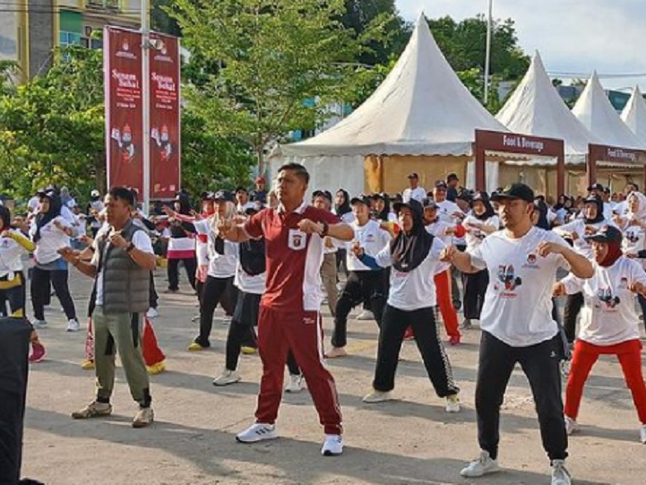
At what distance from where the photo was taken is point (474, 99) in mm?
23989

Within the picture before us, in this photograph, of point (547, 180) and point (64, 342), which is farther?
point (547, 180)

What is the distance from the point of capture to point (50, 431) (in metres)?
7.12

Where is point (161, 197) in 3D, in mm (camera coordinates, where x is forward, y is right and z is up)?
(18294, -3054, 848)

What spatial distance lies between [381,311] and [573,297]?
1963 millimetres

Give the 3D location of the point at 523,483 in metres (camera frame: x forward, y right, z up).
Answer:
(5.92, 1.22, -1.47)

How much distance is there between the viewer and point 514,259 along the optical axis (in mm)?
5657

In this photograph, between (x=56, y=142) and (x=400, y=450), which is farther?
(x=56, y=142)

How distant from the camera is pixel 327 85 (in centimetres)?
2699

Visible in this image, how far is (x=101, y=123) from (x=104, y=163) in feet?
3.96

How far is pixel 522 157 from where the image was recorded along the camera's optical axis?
23.6 metres

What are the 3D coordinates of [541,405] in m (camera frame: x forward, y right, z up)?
(5.66, 1.27, -0.95)

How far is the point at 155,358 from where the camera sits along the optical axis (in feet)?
30.4

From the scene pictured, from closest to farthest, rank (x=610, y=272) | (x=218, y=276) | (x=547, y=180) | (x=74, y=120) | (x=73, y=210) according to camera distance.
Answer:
1. (x=610, y=272)
2. (x=218, y=276)
3. (x=73, y=210)
4. (x=74, y=120)
5. (x=547, y=180)

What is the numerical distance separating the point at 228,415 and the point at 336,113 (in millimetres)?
22534

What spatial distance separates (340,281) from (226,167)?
369 inches

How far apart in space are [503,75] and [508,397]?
43.1m

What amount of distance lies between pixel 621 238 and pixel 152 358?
14.7 feet

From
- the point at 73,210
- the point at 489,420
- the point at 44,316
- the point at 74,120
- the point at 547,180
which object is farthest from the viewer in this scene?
the point at 547,180

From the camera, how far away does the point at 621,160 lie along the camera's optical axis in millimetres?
25670

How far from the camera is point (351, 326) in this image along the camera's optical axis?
12.4m

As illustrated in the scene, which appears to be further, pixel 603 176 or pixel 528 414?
pixel 603 176

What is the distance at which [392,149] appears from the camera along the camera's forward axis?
21.0 meters
